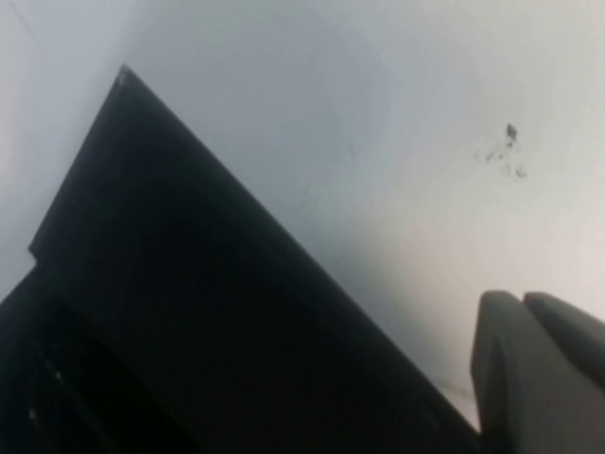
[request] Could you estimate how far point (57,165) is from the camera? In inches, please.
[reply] approx. 8.0 inches
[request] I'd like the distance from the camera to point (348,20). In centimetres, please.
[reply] approx. 17.7 centimetres
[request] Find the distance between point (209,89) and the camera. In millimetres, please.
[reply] approx. 189 millimetres
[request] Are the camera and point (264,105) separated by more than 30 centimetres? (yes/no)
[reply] no
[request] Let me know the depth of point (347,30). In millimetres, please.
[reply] approx. 178 millimetres
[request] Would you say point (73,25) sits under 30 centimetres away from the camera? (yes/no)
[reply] yes
